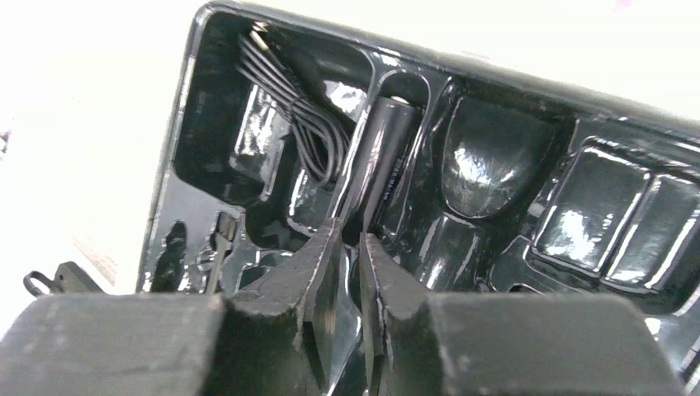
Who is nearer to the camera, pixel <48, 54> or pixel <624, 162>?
Pixel <624, 162>.
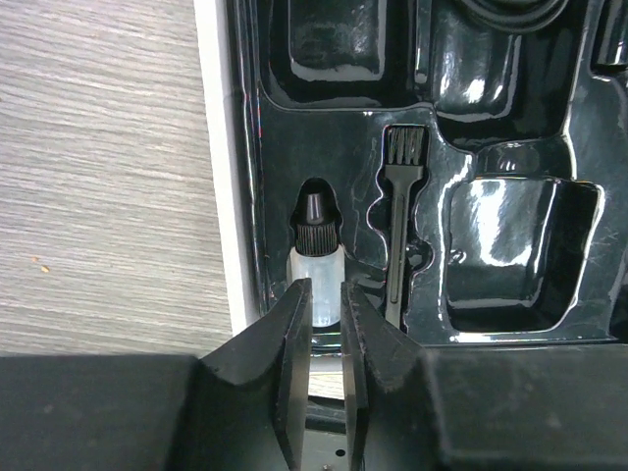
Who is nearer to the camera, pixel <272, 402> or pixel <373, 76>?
Pixel <272, 402>.
